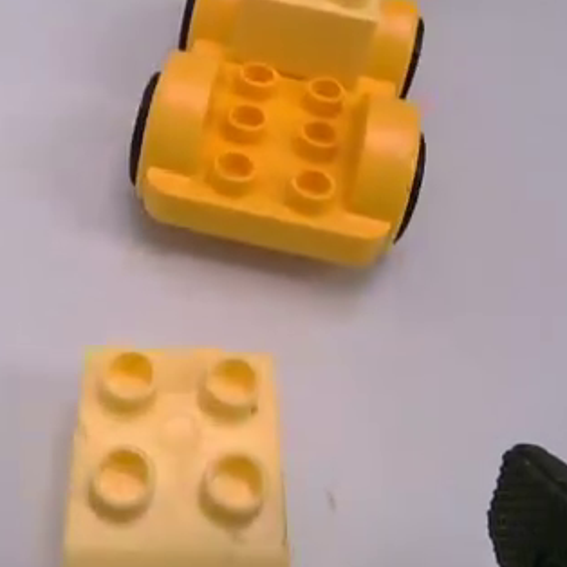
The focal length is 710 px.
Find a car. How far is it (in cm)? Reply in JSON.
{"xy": [275, 167], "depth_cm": 15.1}
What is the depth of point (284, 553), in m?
0.10
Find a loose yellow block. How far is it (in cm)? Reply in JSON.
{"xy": [172, 520], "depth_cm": 10.1}
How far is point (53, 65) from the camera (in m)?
0.20
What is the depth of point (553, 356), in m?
0.15
